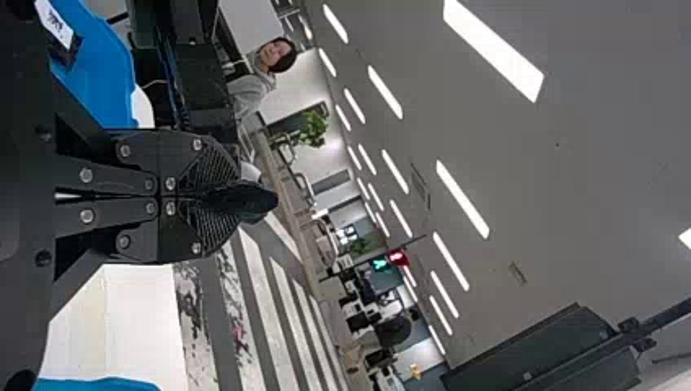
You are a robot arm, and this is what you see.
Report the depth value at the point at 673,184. Maybe 1.88 m.
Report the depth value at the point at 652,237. Maybe 2.14 m.
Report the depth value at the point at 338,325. Maybe 7.05 m.
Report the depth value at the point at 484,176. Maybe 3.95 m.
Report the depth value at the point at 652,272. Maybe 2.25 m.
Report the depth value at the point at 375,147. Maybe 7.51 m.
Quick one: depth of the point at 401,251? I'd estimate 7.22 m.
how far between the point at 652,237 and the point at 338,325 5.84 m or so.
